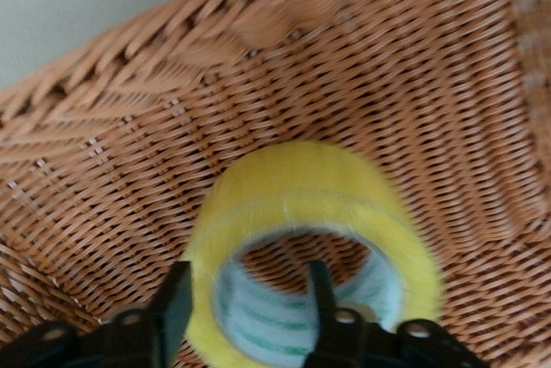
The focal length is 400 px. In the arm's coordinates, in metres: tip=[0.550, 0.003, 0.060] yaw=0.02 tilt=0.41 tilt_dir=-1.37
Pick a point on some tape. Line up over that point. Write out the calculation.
Tape: pixel (314, 226)
Where the gripper would land: (245, 202)
Offset right in the image ≈ 0.027 m
Offset up in the image ≈ 0.026 m, ignoring height (the point only appears below the landing spot because of the viewpoint)
Image right, in the arm's axes = (cos(yaw), sin(yaw)) = (cos(0.02), sin(0.02)) = (1.000, 0.020)
Image up, in the arm's axes = (-sin(yaw), cos(yaw)) = (-0.020, 1.000)
Move = offset right * image right + offset up * image up = 0.027 * (1.000, 0.020) + 0.026 * (-0.020, 1.000) = (0.026, 0.027) m
New position = tip + move = (0.550, 0.003) + (0.026, 0.027) = (0.576, 0.030) m
Length of the move = sqrt(0.026^2 + 0.027^2) = 0.037 m
Lined up before the move (within 0.02 m)? 0.037 >= 0.02, so no
